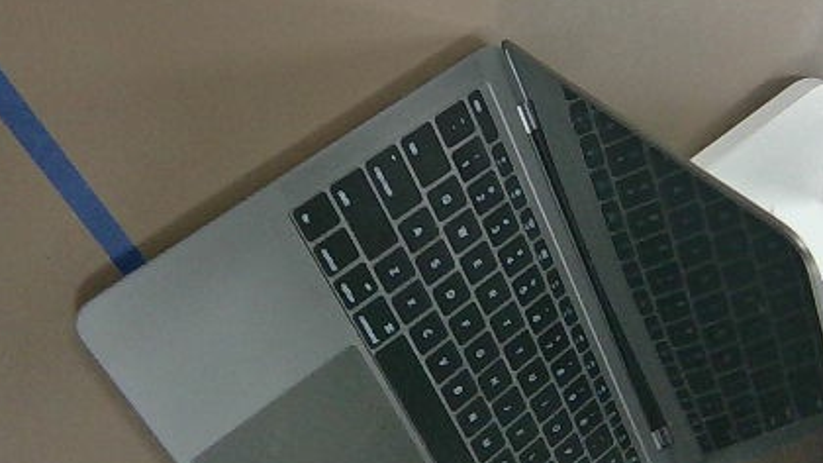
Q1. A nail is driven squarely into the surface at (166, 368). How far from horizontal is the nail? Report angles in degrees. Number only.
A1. 87

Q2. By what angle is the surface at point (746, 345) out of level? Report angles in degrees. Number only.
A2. 79

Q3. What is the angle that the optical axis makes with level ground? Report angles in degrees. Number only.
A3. 57

